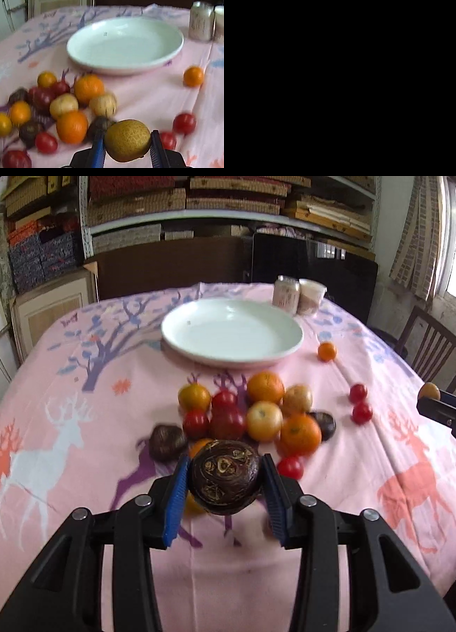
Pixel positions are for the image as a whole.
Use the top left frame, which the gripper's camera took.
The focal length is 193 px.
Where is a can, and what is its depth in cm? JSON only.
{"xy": [202, 21], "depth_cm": 42.3}
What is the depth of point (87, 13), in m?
0.664
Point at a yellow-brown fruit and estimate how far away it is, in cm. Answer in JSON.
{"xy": [127, 140], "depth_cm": 10.8}
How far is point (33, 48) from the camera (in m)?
0.483
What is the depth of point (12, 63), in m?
0.427
